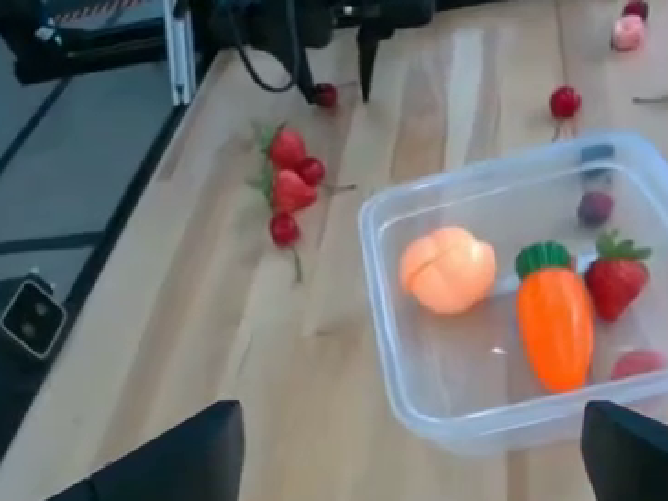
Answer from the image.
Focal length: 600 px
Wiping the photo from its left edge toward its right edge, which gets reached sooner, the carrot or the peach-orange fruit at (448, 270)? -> the peach-orange fruit
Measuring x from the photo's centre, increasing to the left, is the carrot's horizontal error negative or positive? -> negative
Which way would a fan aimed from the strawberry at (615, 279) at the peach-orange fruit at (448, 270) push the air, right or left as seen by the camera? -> left
